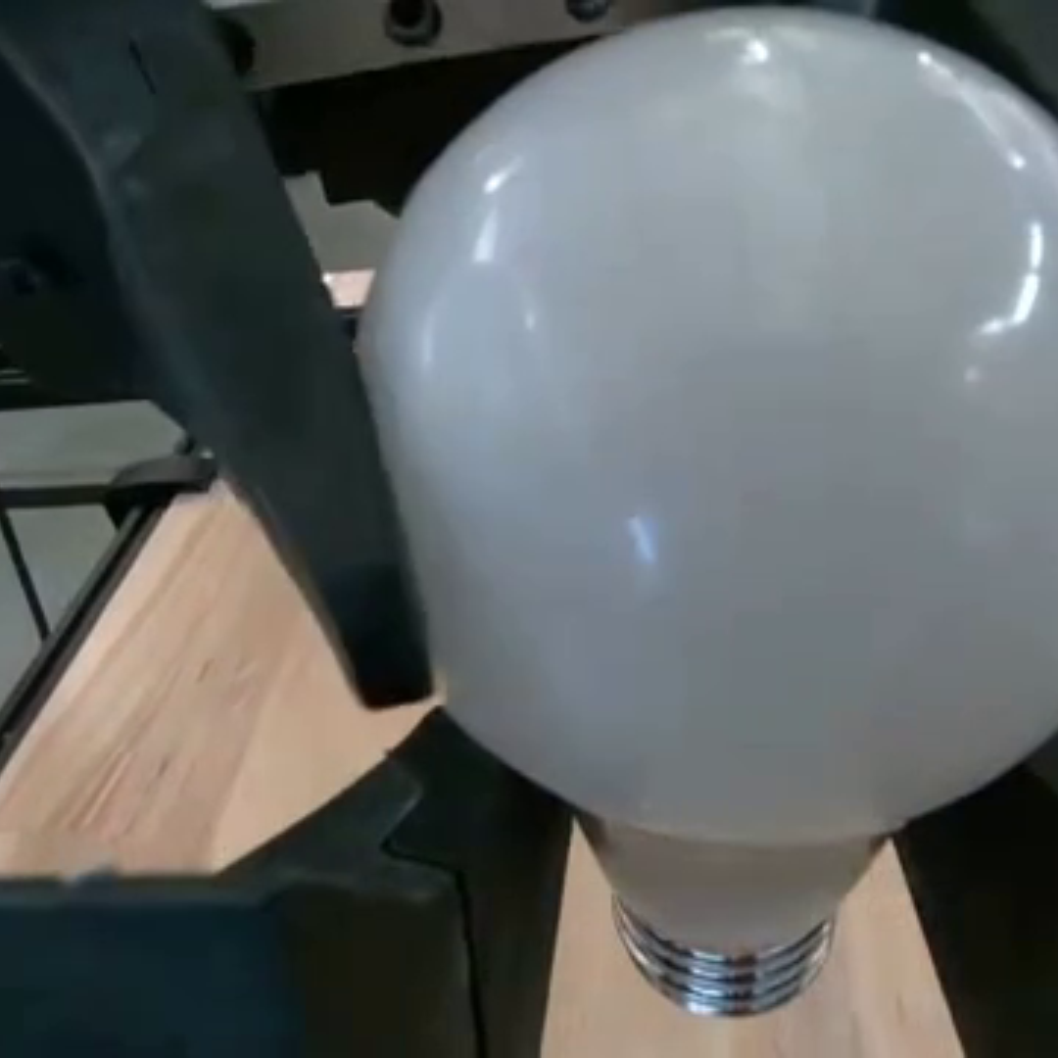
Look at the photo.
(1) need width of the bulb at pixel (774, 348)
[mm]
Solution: 55 mm
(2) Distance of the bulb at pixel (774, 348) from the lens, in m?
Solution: 0.051 m
